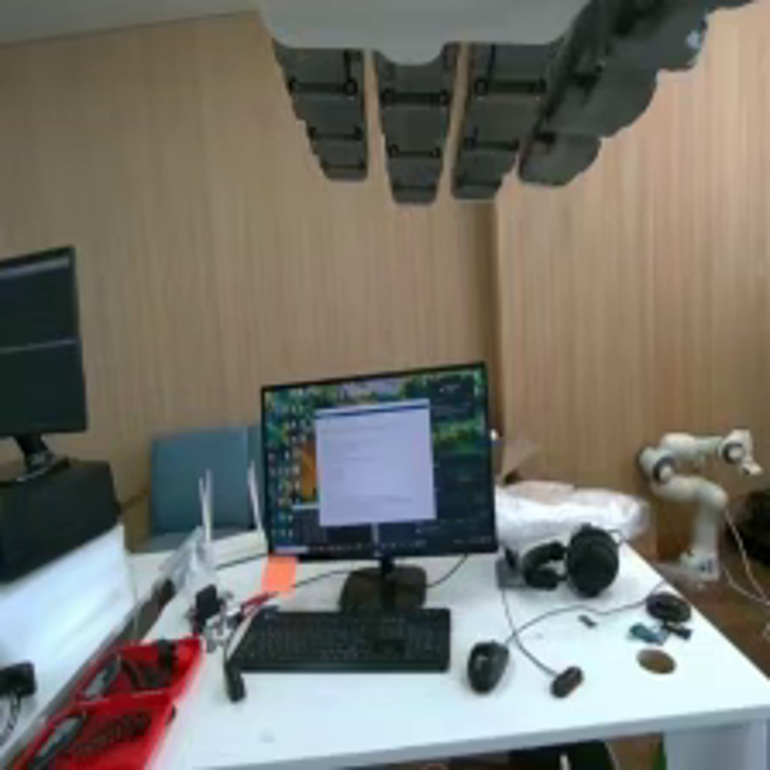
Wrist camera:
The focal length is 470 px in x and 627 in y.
What's the z-distance of the keyboard from the camera?
A. 2007 millimeters
B. 8876 millimeters
C. 4221 millimeters
D. 954 millimeters
Answer: D
The monitor — how long is it?
A. 530 millimeters
B. 1096 millimeters
Answer: A
